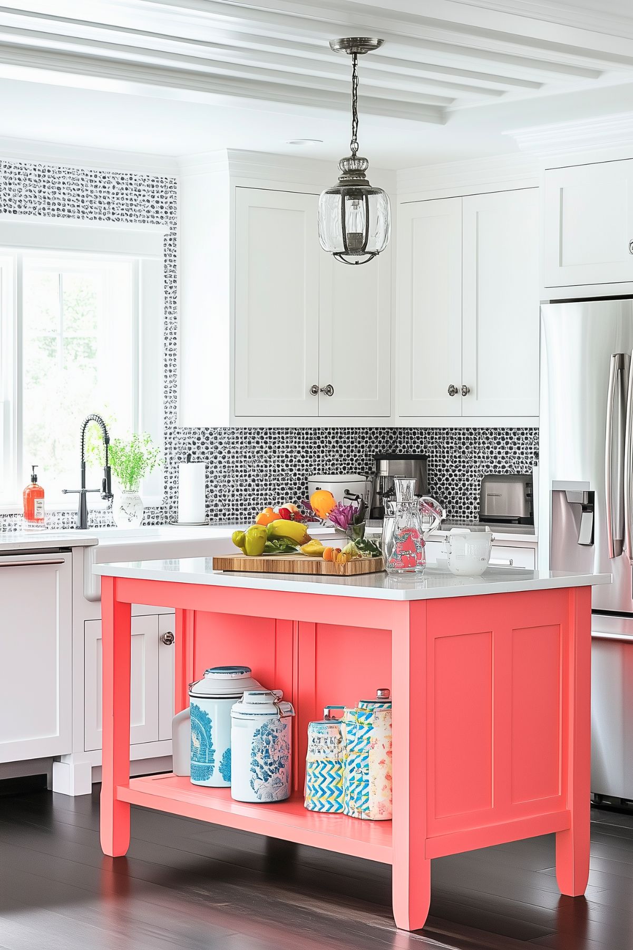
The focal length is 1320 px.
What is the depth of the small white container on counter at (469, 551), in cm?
364.1
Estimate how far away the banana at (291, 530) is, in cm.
395.9
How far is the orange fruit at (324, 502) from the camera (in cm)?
384.8
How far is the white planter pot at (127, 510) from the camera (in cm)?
573.8
